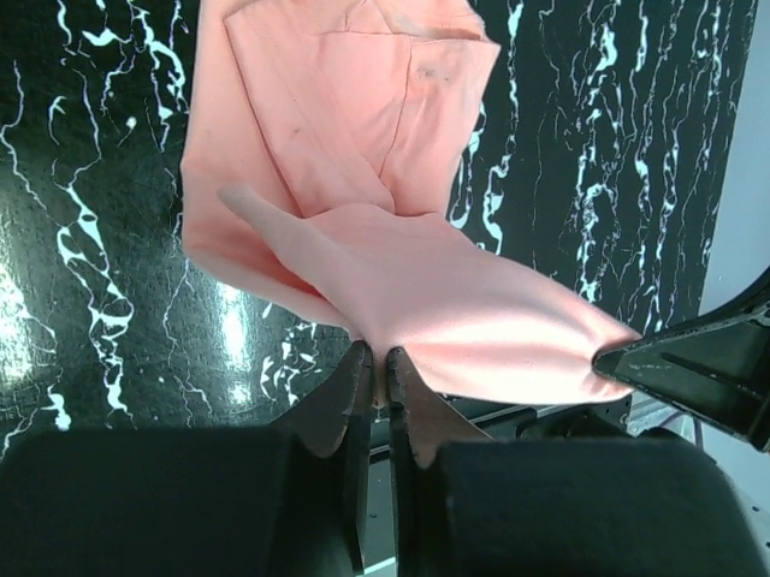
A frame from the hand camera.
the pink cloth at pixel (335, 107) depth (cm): 33.9
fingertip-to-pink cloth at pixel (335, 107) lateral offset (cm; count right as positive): -3.7
